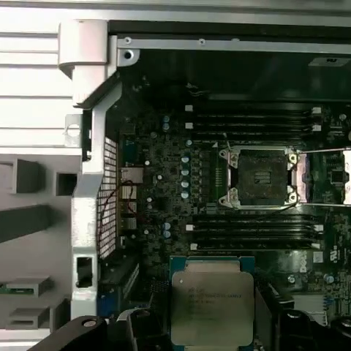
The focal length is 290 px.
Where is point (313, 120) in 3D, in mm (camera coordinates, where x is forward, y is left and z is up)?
(327, -161, 64)

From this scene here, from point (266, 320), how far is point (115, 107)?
0.183 m

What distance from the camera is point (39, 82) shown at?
373mm

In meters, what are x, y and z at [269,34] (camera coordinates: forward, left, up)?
(0.193, -0.064, 0.096)

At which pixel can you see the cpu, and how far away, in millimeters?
(211, 300), 147 millimeters

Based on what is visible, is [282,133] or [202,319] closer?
[202,319]

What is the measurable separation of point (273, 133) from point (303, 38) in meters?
0.155

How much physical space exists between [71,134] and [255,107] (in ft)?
0.746

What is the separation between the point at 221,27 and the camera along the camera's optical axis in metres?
0.195

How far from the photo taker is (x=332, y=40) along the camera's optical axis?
0.632 feet

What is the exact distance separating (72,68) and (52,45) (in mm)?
209

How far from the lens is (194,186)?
34.1 cm

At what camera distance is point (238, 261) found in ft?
0.508

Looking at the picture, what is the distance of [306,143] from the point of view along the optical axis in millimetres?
339

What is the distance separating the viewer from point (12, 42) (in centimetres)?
37.6

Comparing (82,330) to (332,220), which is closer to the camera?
(82,330)

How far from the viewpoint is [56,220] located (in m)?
0.359

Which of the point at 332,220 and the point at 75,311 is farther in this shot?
the point at 332,220
